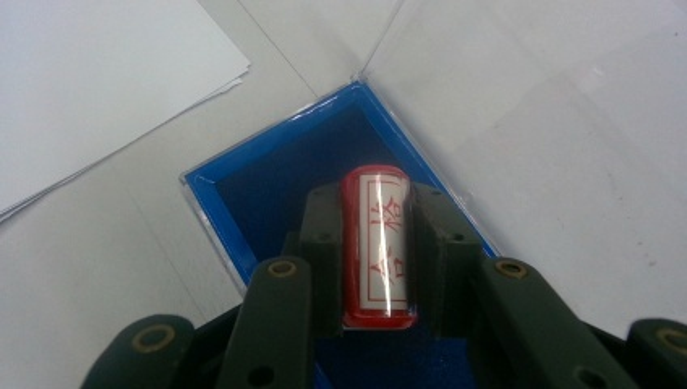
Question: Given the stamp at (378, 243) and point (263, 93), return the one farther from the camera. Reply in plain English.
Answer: Of the stamp at (378, 243) and point (263, 93), the camera is farther from point (263, 93).

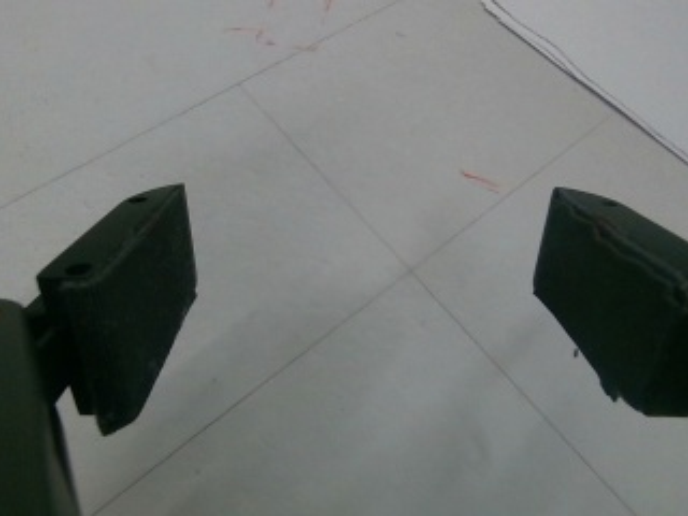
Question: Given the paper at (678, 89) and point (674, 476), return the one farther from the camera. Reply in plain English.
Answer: Of the paper at (678, 89) and point (674, 476), the camera is farther from the paper at (678, 89).

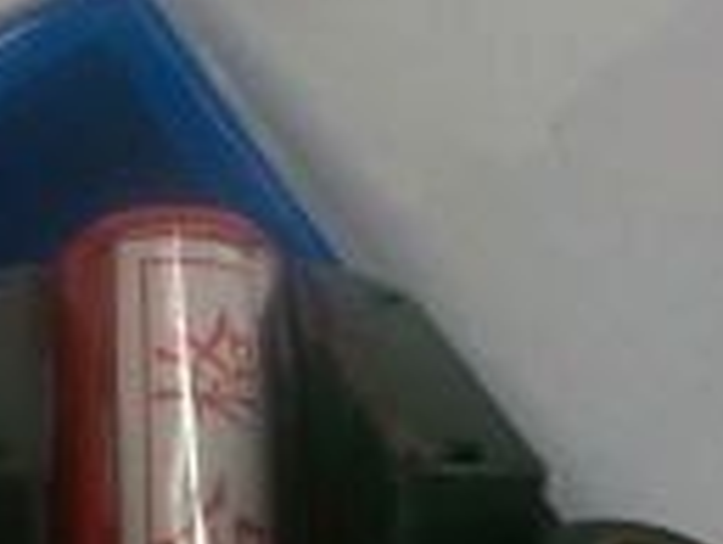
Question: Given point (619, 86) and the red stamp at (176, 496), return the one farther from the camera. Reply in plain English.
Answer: Of point (619, 86) and the red stamp at (176, 496), the camera is farther from point (619, 86).

